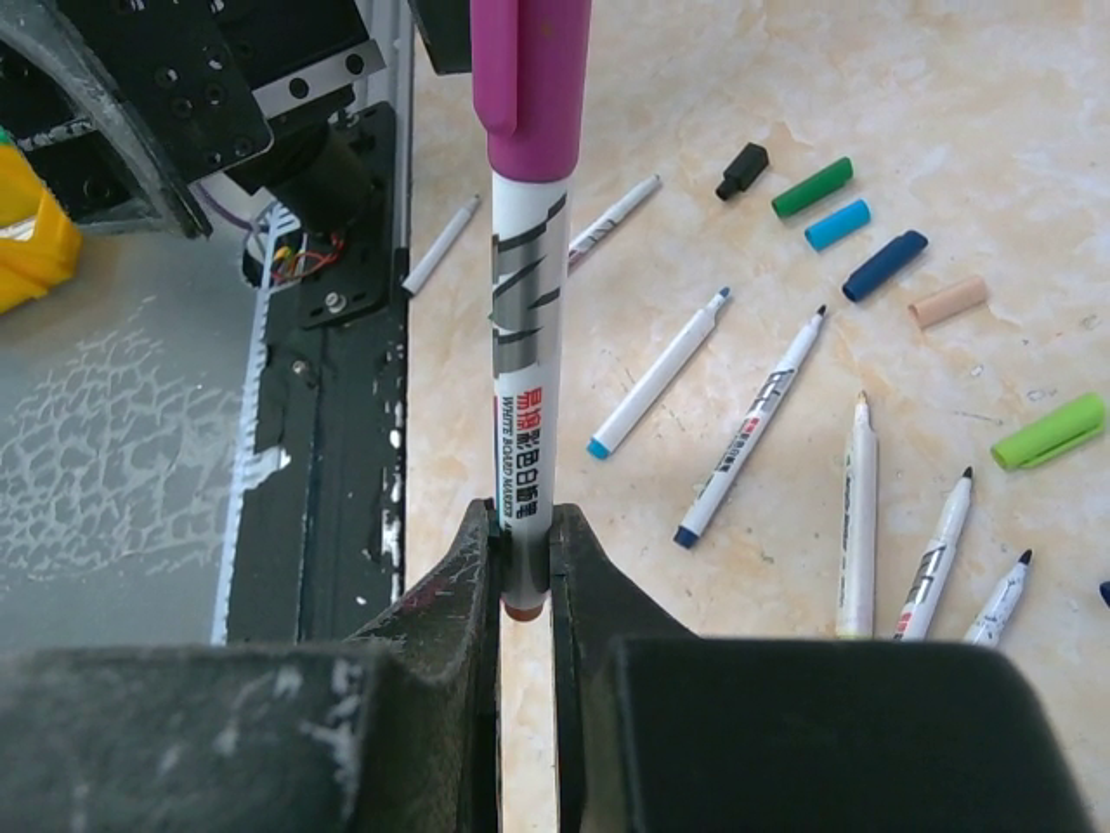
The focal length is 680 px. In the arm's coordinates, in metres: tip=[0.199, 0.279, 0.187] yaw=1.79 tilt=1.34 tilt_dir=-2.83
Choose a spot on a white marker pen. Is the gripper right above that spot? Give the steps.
White marker pen: pixel (522, 347)
Where the gripper would land: (688, 632)
Gap right in the picture ≈ 0.021 m, after correcting for the viewing angle (in raw pixels, the point is left of the landing spot)
Gap up in the picture ≈ 0.005 m
Picture right, in the arm's axes = (cos(yaw), sin(yaw)) = (cos(1.79), sin(1.79)) = (-0.217, 0.976)
Picture up, in the arm's axes = (-sin(yaw), cos(yaw)) = (-0.976, -0.217)
Move = gap right × picture right + gap up × picture up = 0.021 × (-0.217, 0.976) + 0.005 × (-0.976, -0.217) = (-0.009, 0.019) m
New position = tip + move = (0.199, 0.279) + (-0.009, 0.019) = (0.190, 0.298) m
Length of the move = √((-0.009)² + 0.019²) = 0.021 m
Lined up (within 0.02 m)? 0.021 ≥ 0.02, so no
